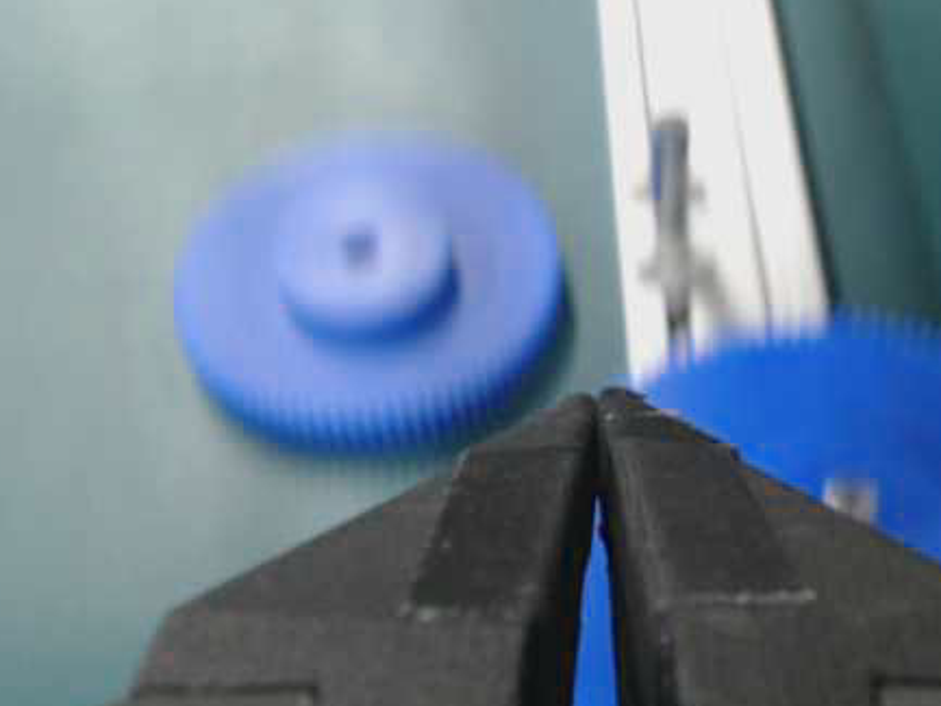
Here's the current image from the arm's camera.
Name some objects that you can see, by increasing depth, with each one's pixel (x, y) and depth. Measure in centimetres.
1. blue plastic gear: [390, 292], 42.3 cm
2. metal pin: [672, 263], 43.1 cm

